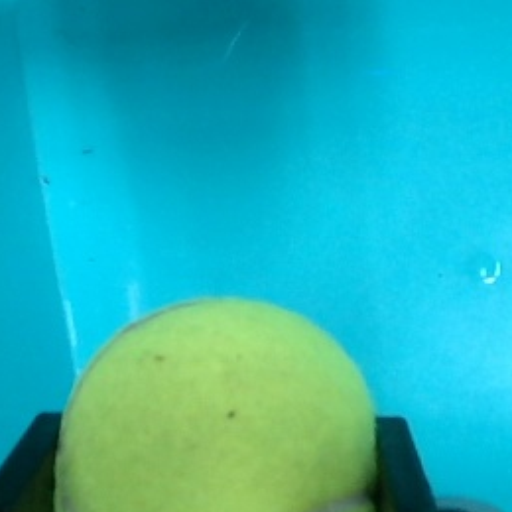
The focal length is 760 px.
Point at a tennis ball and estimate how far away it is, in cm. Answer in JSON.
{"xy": [217, 453], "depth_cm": 12.4}
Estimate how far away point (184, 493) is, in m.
0.121
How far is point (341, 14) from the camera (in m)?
0.246
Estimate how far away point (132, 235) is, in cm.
27.0
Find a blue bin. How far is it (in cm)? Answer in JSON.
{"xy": [505, 79], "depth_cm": 24.2}
